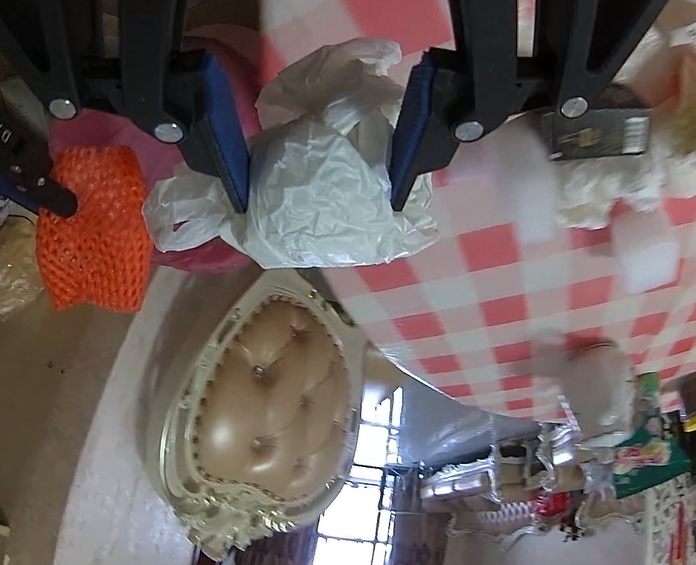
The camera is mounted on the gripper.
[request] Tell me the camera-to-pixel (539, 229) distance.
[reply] 20.9 cm
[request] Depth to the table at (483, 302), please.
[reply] 40.6 cm
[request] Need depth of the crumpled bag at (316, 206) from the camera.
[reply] 10.7 cm
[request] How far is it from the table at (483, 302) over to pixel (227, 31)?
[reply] 42.2 cm
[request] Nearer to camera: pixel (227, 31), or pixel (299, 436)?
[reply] pixel (227, 31)
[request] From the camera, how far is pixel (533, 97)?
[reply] 7.0 cm
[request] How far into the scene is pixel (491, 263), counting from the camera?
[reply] 35.6 cm
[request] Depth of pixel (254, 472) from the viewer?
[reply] 57.7 cm
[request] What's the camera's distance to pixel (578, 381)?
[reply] 43.6 cm
